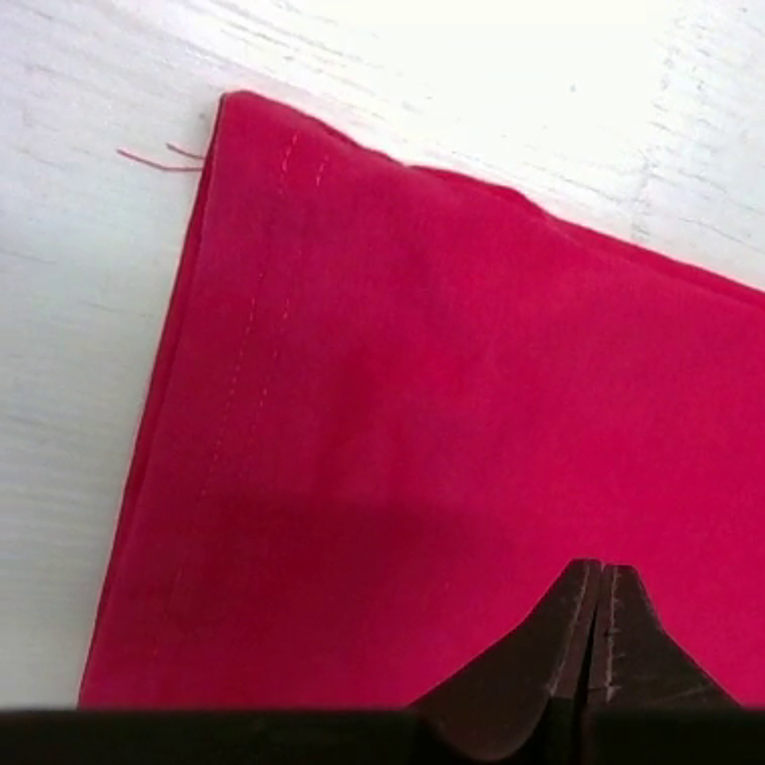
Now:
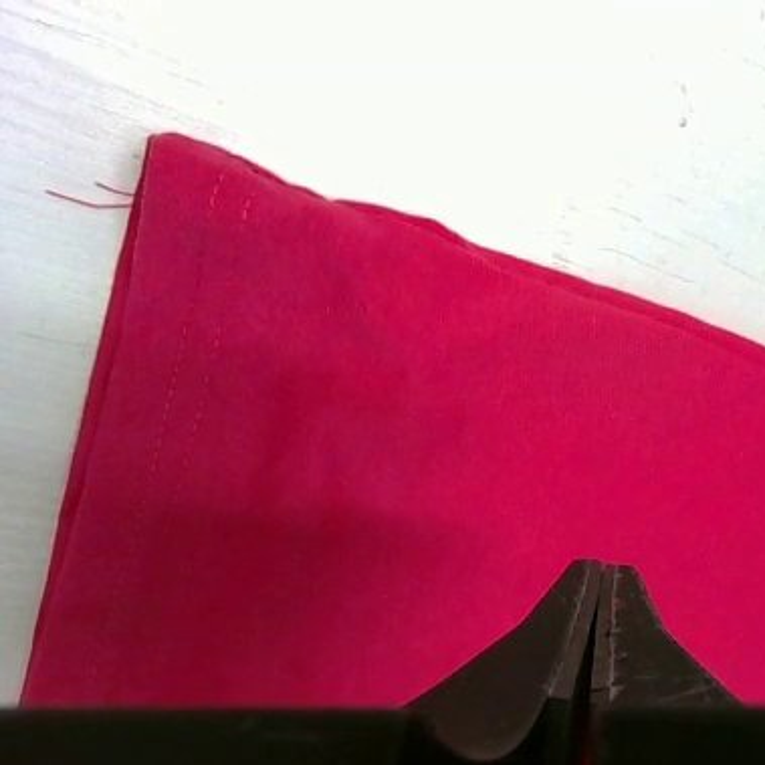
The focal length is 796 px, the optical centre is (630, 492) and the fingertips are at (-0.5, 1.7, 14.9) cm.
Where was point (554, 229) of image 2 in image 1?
[634, 197]
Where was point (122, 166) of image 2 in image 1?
[187, 126]
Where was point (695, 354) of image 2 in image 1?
out of view
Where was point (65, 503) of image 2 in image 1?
[129, 480]
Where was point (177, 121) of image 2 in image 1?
[245, 79]
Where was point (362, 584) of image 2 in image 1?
[426, 575]
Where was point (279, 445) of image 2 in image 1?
[346, 426]
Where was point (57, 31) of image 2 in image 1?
out of view
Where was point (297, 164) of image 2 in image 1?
[373, 126]
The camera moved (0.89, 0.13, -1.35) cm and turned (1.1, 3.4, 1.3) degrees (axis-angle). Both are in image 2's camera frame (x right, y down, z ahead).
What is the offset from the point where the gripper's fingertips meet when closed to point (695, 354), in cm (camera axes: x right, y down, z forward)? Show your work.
Same point in image 1: out of view, so can't triangulate
Depth by eye ≈ 25.7 cm
Right of the camera = (x − centre x) × depth ÷ focal length = (695 − 630) × 25.7 ÷ 796 = 2.1 cm
Down from the camera = (y − centre y) × depth ÷ focal length = (354 − 492) × 25.7 ÷ 796 = -4.5 cm
From the fingertips = (right, down, depth) − fingertips = (2.1, -4.5, 25.7) − (-0.5, 1.7, 14.9) = (2.6, -6.2, 10.8) cm
Between the fingers? no
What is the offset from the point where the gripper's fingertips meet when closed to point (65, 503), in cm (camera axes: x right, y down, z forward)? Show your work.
Same point in image 1: (129, 480)
Lens distortion: small
With the camera's turn undone = (129, 480) rotated by (-1.1, -3.4, -1.3) degrees = (60, 507)
Shift in x = 60 − 65 = -5 px, too small to triangulate
Depth by eye ≈ 18.5 cm
Right of the camera ≈ -13.3 cm
Down from the camera ≈ 0.3 cm
From the fingertips = (right, down, depth) − fingertips = (-13.3, 0.3, 18.5) − (-0.5, 1.7, 14.9) = (-12.8, -1.4, 3.6) cm
Between the fingers? no
